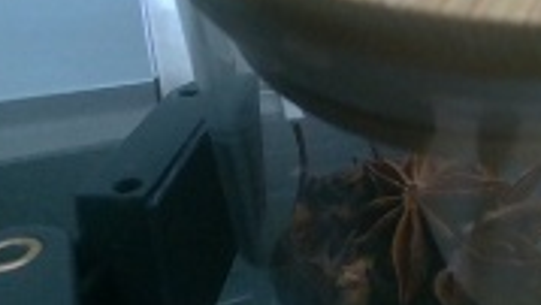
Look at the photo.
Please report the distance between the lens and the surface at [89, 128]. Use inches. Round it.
around 73 in
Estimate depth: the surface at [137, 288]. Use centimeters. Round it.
around 8 cm
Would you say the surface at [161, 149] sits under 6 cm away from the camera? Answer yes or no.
no
